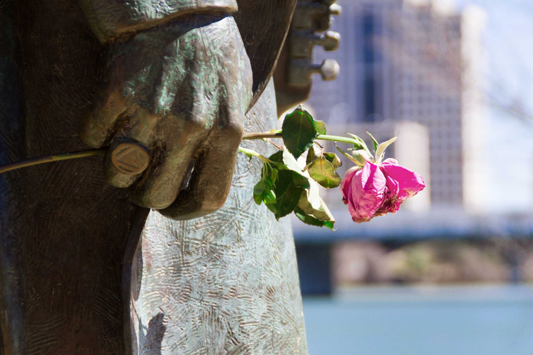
Input: Before I go further, how long is the wilted rose bloom?
Output: 5.9 cm.
Input: Before I go further, how long is the rose petal seen at (368, 191)?
Output: 4.2 cm.
Input: What's the camera depth reading for the leaf cluster?
Output: 87.0 cm.
